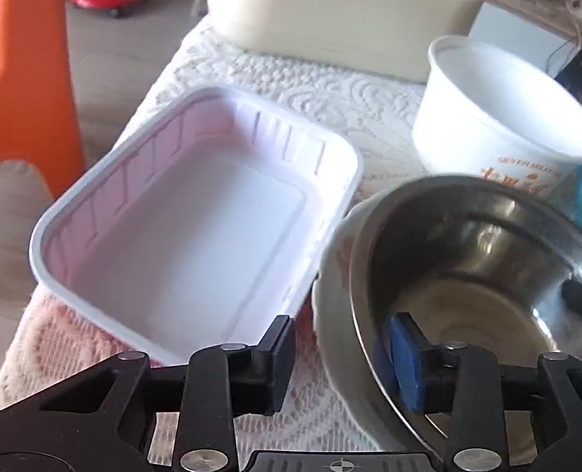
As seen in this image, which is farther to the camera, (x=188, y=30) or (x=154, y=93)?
(x=188, y=30)

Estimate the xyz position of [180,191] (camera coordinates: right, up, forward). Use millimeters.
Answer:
(-64, 25, 261)

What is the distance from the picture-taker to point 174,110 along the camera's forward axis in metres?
0.256

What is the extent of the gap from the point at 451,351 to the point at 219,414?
0.054 meters

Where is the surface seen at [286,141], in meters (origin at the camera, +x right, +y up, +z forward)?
(-0.003, 0.059, 0.285)

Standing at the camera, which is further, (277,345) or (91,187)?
(91,187)

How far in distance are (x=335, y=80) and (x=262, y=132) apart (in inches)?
5.22

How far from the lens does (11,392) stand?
16.7 cm

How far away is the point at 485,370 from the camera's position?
3.42 inches

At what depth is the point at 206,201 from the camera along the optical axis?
26.2 centimetres

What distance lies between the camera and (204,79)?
33.8cm

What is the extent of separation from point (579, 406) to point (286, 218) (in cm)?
21.3

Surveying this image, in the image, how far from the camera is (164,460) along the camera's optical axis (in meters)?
0.168

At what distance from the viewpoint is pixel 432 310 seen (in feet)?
0.693

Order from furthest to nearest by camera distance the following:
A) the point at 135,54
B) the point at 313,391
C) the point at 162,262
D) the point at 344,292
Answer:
the point at 135,54, the point at 162,262, the point at 313,391, the point at 344,292

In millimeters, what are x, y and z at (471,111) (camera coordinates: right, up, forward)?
(108, 76, 259)

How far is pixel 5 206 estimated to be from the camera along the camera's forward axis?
0.688 meters

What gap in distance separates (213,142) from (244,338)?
5.31 inches

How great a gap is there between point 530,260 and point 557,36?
175.7 centimetres

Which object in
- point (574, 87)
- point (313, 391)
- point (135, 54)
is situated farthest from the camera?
point (135, 54)

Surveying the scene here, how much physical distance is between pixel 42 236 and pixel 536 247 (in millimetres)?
233

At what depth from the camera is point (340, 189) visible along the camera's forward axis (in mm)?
273
